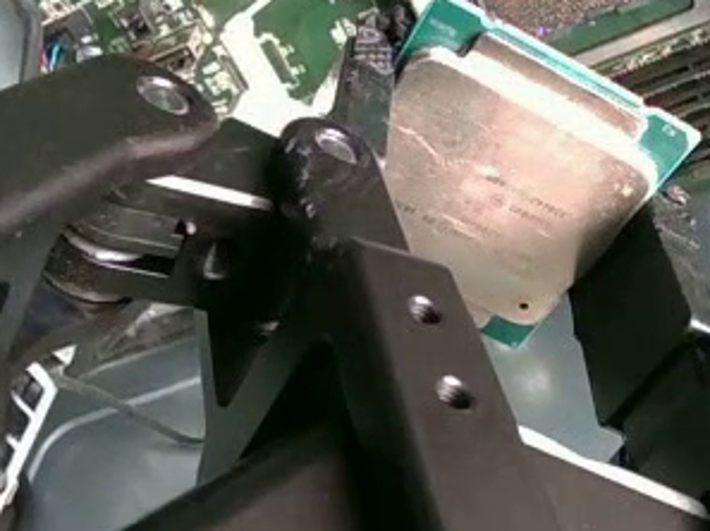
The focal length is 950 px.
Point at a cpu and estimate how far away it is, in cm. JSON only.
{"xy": [527, 156], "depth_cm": 14.1}
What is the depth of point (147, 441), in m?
0.311
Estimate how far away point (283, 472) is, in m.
0.074
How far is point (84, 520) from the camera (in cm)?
29.2
